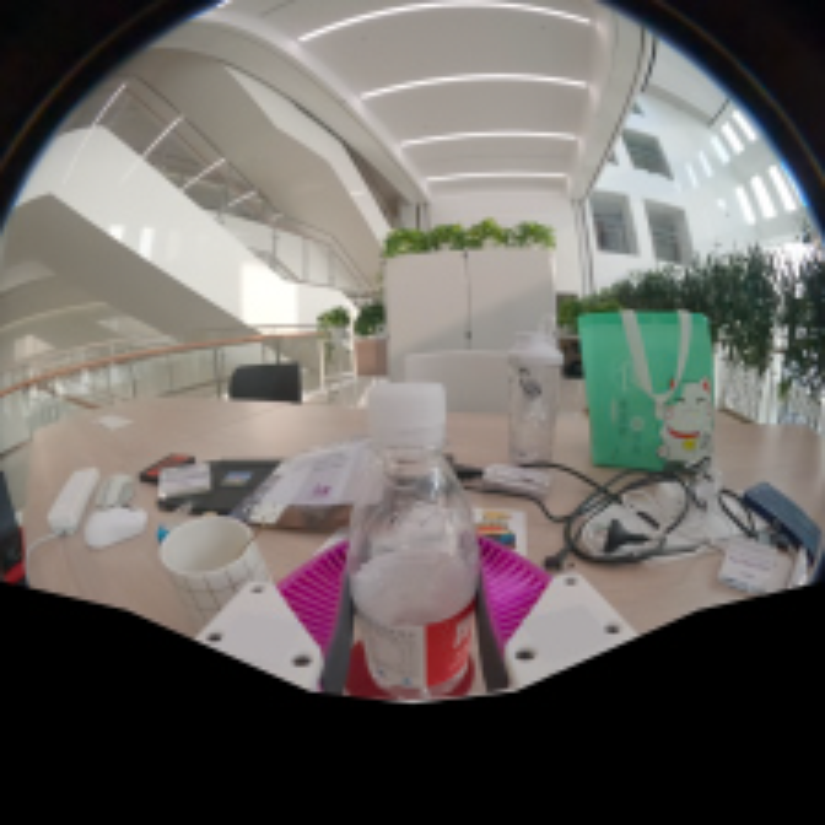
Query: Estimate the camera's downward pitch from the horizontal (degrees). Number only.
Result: 14
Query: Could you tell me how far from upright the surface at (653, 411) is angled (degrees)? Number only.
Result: 0
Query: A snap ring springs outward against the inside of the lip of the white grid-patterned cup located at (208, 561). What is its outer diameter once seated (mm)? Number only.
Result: 76
